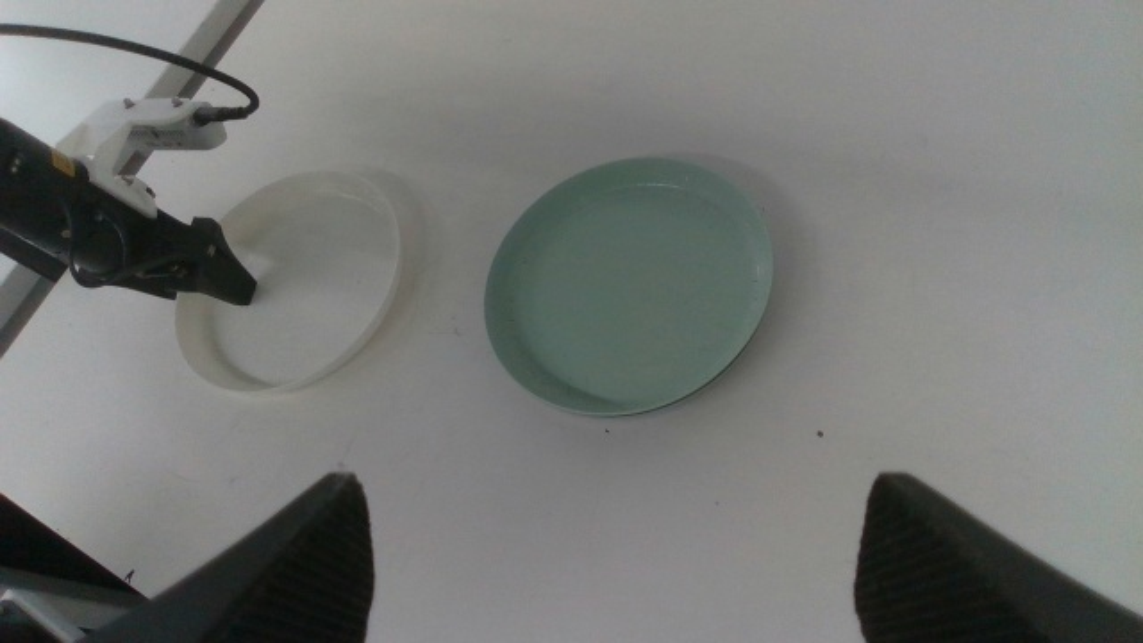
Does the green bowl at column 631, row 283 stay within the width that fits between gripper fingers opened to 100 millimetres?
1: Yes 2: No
2: No
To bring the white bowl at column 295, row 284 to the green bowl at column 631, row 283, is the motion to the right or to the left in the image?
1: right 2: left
1: right
